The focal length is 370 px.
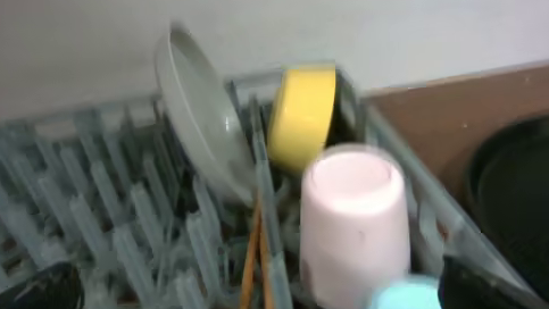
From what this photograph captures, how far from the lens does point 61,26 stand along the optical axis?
1.743 ft

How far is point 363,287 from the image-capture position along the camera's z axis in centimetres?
21.4

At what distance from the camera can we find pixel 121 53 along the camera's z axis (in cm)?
55.9

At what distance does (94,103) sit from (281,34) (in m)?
0.322

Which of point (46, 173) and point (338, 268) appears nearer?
point (338, 268)

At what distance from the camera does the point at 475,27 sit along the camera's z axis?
59.0cm

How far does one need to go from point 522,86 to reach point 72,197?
64.8 cm

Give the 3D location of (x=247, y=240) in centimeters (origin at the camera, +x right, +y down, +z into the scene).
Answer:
(-2.6, 8.0, 34.6)

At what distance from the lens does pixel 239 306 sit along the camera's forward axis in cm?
28.5

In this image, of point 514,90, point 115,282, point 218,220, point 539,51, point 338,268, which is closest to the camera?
point 338,268

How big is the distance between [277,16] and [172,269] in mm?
398

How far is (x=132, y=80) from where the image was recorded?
1.902 feet

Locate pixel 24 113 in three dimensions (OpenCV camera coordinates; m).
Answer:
(-0.411, -0.068, 0.588)

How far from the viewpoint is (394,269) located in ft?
0.705

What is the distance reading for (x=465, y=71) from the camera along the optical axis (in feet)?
2.050

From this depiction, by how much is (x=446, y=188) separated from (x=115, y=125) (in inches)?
16.31

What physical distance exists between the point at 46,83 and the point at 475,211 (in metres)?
0.614

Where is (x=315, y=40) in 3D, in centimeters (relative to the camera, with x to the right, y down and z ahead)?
(6.3, -17.9, 57.6)

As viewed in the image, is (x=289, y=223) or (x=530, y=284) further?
(x=289, y=223)

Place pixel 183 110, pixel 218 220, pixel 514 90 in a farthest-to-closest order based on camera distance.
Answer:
pixel 514 90, pixel 218 220, pixel 183 110

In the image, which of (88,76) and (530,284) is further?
(88,76)

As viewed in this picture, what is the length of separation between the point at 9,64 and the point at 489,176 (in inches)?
26.50

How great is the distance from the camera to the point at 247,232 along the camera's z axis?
1.171 ft
